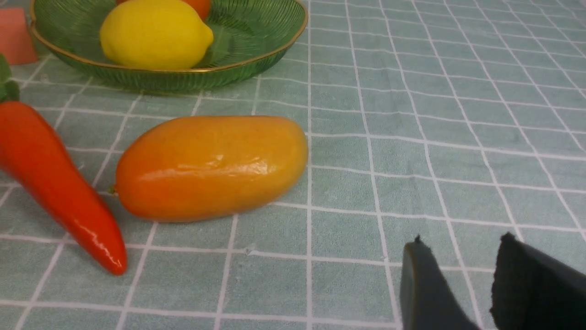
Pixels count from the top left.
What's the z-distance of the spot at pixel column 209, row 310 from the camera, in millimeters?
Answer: It's 221 mm away.
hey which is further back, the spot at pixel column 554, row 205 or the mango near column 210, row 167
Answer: The spot at pixel column 554, row 205 is the farther one.
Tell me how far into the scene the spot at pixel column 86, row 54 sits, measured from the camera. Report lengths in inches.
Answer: Maybe 15.1 in.
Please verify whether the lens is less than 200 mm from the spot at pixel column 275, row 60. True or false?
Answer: False.
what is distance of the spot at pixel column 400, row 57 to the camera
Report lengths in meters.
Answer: 0.454 m or so.
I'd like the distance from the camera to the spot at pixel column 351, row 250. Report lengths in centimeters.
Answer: I'd estimate 25.8 cm.
